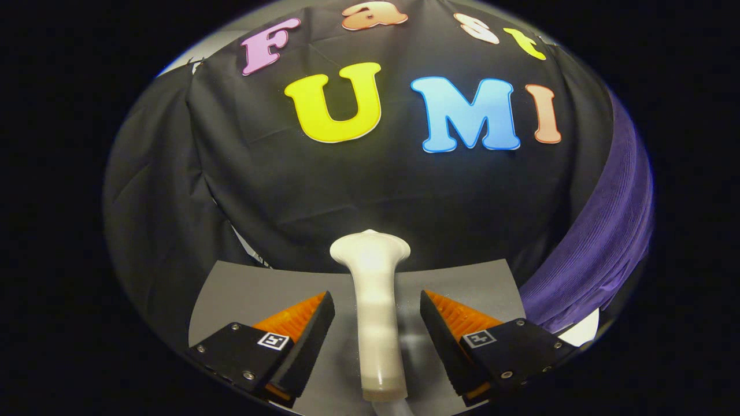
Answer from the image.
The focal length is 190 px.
Which is farther away in this picture, point column 487, row 323 or the black cloth wall at pixel column 370, row 190?
Answer: the black cloth wall at pixel column 370, row 190
What depth does the camera see point column 332, row 278 at?
Answer: roughly 22.4 centimetres
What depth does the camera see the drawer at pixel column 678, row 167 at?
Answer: I don't see any drawer in this image.
depth from camera for point column 452, row 165
Answer: roughly 54.8 centimetres
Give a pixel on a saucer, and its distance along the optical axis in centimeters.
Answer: This photo doesn't show any saucer.
